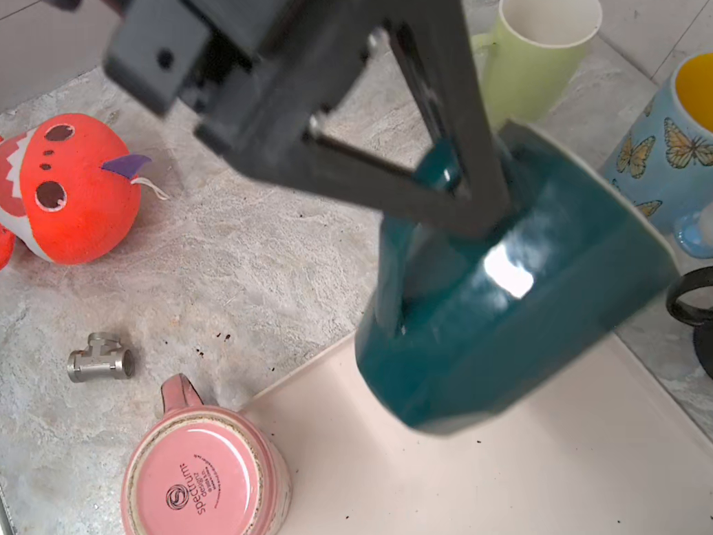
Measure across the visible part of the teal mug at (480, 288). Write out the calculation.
Physical size ≈ 11.2 cm
Edges: (364, 379), (611, 188)
Size in the image = √((611 - 364)² + (379 - 188)²) = 312 px
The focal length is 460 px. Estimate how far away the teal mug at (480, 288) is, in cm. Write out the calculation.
Distance from the camera = focal length × physical size / size in the image = 460 × 11.2 / 312 = 16.5 cm
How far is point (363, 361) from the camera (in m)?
0.208
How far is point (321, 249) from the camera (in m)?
0.435
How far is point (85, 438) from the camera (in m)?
0.384
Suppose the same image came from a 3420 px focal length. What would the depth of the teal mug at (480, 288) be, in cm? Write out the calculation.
Distance from the camera = focal length × physical size / size in the image = 3420 × 11.2 / 312 = 122.8 cm
